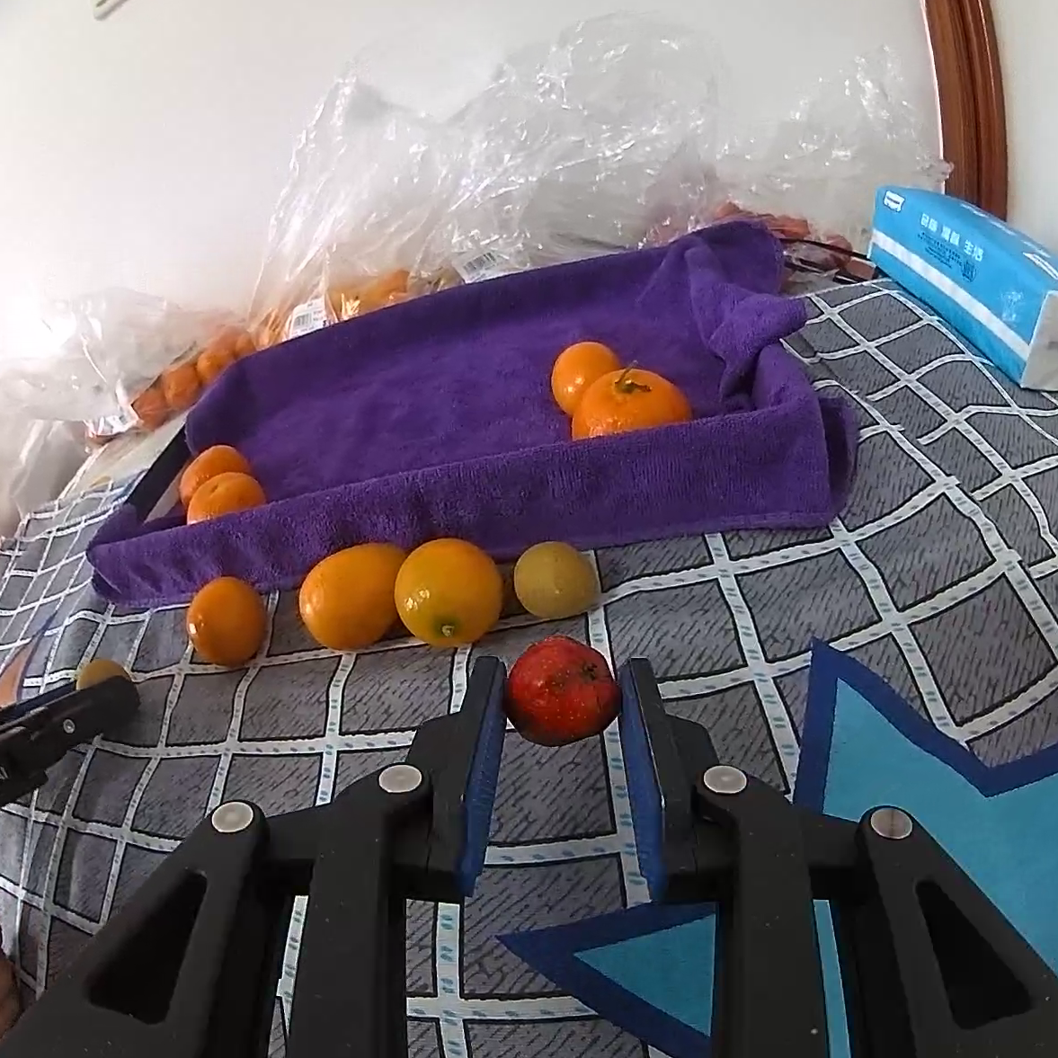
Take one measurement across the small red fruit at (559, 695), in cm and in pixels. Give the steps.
Actual size ≈ 2.2 cm
Edge pixels: (539, 640), (577, 740)
Size in the image = √((577 - 539)² + (740 - 640)²) = 107 px
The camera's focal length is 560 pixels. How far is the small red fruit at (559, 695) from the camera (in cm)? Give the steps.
Depth = focal length · actual size / size in the image = 560 · 2.2 / 107 = 11.5 cm
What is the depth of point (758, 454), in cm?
16.2
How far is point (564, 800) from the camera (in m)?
0.124
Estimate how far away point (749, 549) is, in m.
0.169
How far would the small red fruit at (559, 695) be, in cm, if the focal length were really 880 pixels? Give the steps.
Depth = focal length · actual size / size in the image = 880 · 2.2 / 107 = 18.1 cm
